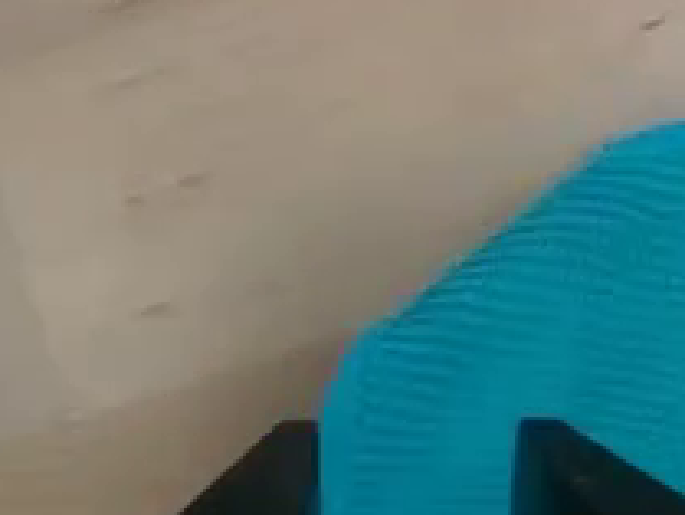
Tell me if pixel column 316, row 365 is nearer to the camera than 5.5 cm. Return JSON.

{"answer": false}

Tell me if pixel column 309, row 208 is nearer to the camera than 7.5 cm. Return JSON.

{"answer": false}

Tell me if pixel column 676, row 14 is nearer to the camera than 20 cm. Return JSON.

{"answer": true}

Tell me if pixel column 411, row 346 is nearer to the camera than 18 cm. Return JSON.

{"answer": true}

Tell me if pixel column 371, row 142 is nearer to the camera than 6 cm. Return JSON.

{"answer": false}

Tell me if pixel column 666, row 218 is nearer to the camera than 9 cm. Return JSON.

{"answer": false}

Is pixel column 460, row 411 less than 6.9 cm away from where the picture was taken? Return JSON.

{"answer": false}

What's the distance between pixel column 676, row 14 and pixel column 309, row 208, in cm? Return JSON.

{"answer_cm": 5.1}

